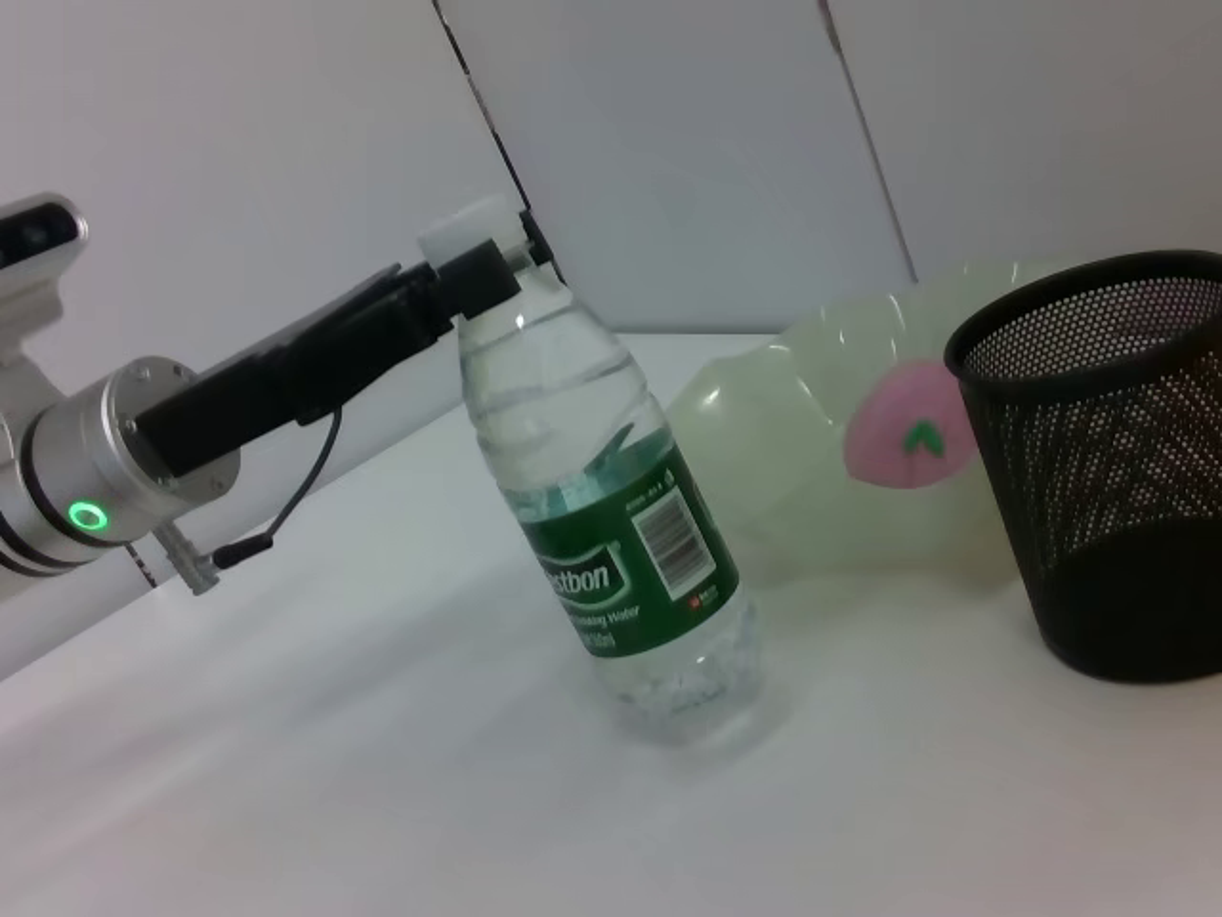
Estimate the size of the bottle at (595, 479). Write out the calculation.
Physical size ≈ 18.0 cm
Edges: (462, 213), (709, 707)
Size in pixels = √((709 − 462)² + (707 − 213)²) = 552 px
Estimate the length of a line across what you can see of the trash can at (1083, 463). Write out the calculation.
Physical size ≈ 12.5 cm
Edges: (1083, 266), (1083, 671)
Size in pixels = 671 − 266 = 405 px
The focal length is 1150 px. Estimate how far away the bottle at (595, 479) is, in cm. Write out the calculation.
Depth = focal length × physical size / size in pixels = 1150 × 18.0 / 552 = 37.5 cm
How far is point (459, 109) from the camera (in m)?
0.936
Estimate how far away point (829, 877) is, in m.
0.325
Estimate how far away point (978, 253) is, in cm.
60.5
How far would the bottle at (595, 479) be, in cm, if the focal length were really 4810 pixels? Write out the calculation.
Depth = focal length × physical size / size in pixels = 4810 × 18.0 / 552 = 156.8 cm
